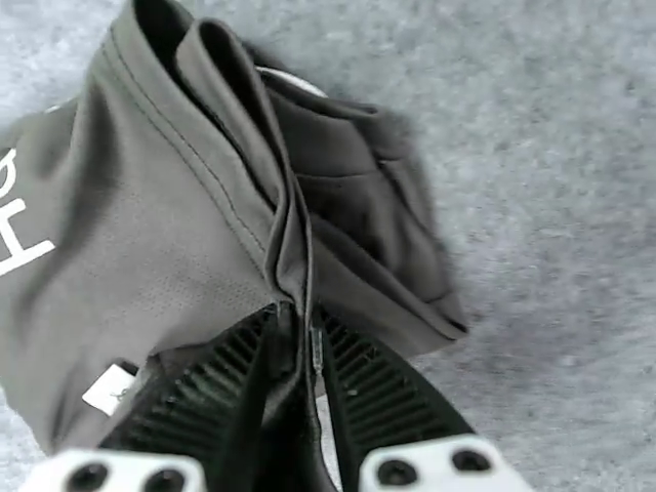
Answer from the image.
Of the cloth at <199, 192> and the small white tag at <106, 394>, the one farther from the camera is the small white tag.
